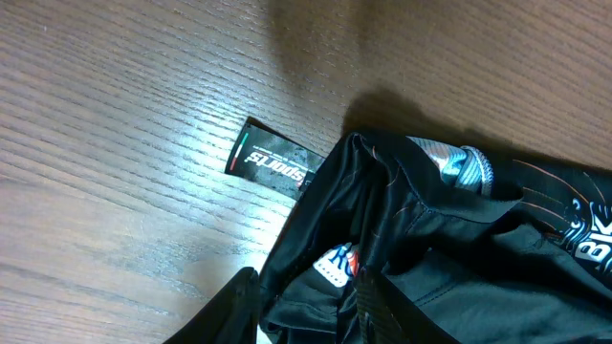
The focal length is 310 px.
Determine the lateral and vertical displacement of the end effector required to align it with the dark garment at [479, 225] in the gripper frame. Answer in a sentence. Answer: Go 0.090 m to the right and 0.025 m down.
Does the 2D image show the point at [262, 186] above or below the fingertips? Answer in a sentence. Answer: In the 2D image, the point at [262, 186] is above the fingertips.
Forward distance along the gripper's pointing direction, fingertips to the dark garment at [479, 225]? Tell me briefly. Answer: About 0.063 m, forward only.
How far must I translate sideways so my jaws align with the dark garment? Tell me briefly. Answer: 0.090 m to the right.
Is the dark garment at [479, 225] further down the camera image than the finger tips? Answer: No.
